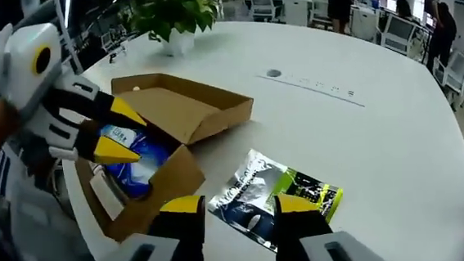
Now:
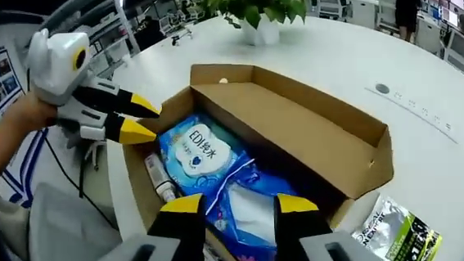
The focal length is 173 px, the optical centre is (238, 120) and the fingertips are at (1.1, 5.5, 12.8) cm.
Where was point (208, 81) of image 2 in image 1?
[124, 90]
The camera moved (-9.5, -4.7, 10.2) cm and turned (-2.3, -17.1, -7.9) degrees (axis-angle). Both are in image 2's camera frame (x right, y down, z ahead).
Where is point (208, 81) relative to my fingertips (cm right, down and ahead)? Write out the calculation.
Match in image 1: (124, 90)
Lens distortion: too large to triangulate
Depth: about 31.9 cm
Right of the camera: about -5.8 cm
Down from the camera: about -7.4 cm
From the fingertips = (right, down, depth) - fingertips = (-5.8, -7.4, 31.9) - (1.1, 5.5, 12.8) = (-6.9, -12.9, 19.1) cm
Between the fingers? no
